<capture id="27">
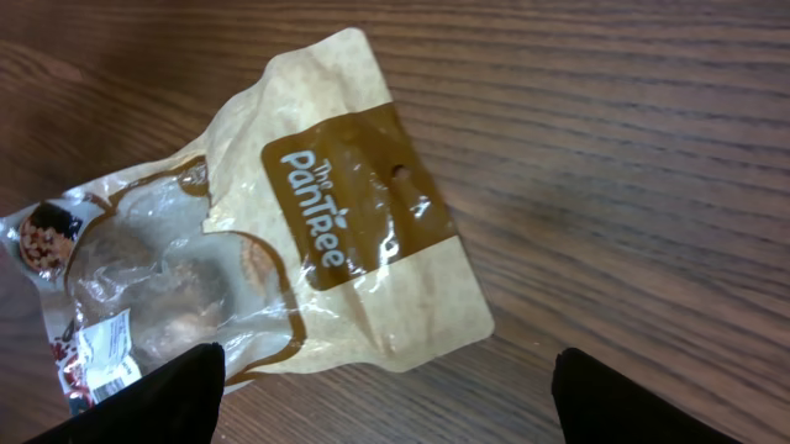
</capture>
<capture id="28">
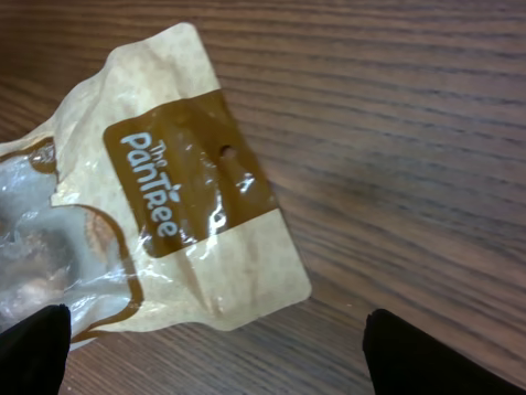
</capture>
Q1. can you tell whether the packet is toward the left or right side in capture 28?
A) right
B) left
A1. B

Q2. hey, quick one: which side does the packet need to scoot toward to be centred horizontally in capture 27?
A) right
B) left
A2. A

